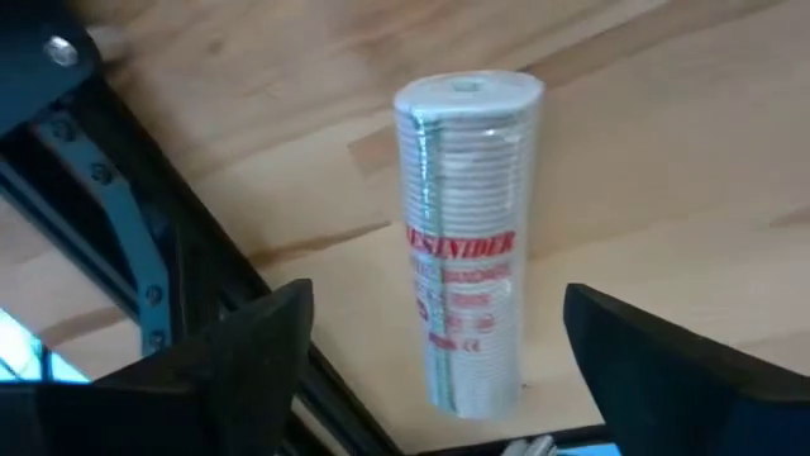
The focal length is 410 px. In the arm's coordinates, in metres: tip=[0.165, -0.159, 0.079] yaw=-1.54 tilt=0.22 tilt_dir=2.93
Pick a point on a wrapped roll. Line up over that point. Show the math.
Wrapped roll: at (467, 241)
Going straight down, the gripper lands at: (442, 229)
Offset right in the picture ≈ 0.009 m
Offset up in the picture ≈ -0.004 m
Picture right, in the arm's axes = (cos(yaw), sin(yaw)) = (cos(-1.54), sin(-1.54)) = (0.031, -1.000)
Picture up, in the arm's axes = (-sin(yaw), cos(yaw)) = (1.000, 0.031)
Move = offset right · picture right + offset up · picture up = 0.009 · (0.031, -1.000) + (-0.004) · (1.000, 0.031) = (-0.004, -0.009) m
Goal = tip + move = (0.165, -0.159) + (-0.004, -0.009) = (0.161, -0.168) m
Distance to move = √((-0.004)² + (-0.009)²) = 0.010 m
Lined up to begin with (within 0.02 m)? 0.010 < 0.02, so yes
